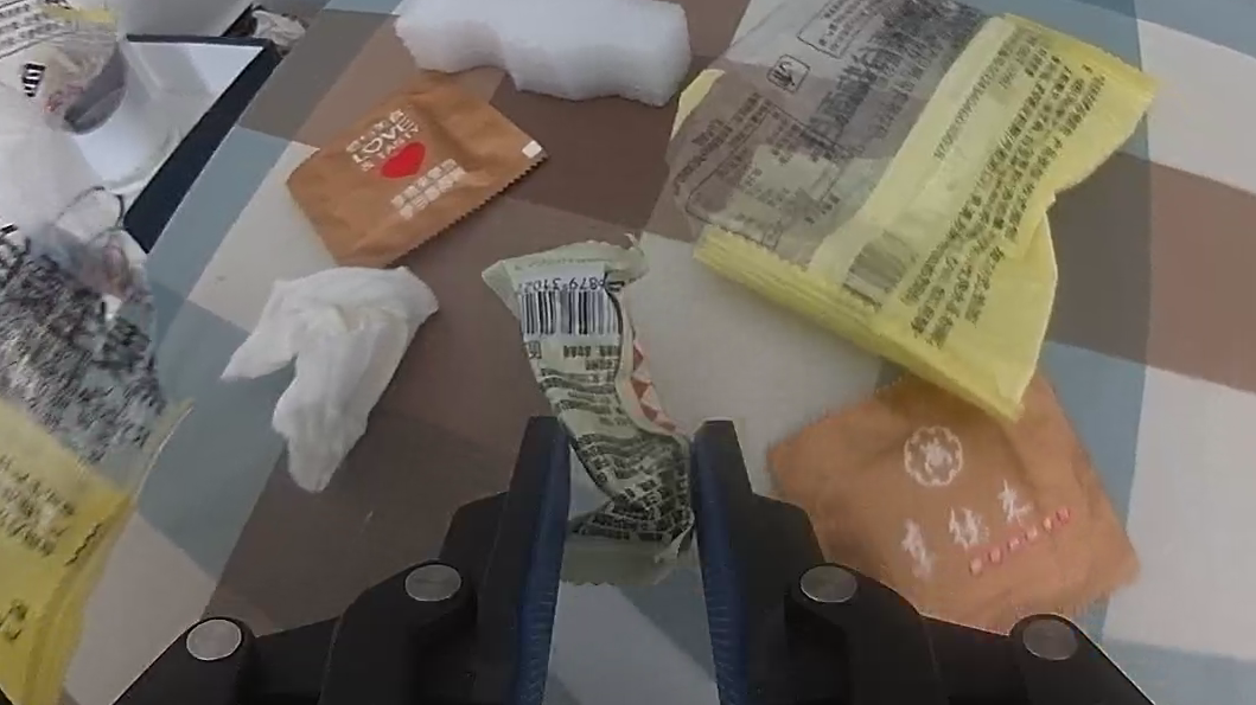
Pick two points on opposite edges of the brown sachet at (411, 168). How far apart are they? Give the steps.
Physical size ≈ 6.5 cm
Edge pixels: (318, 239), (494, 107)
Size in the image = √((494 − 318)² + (239 − 107)²) = 220 px
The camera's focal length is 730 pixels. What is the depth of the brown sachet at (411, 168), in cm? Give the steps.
Distance from the camera = focal length × physical size / size in the image = 730 × 6.5 / 220 = 21.6 cm
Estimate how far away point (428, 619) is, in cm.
7.0
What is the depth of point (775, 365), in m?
0.158
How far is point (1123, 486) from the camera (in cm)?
12.6
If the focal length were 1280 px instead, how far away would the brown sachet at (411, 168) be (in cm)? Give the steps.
Distance from the camera = focal length × physical size / size in the image = 1280 × 6.5 / 220 = 37.8 cm
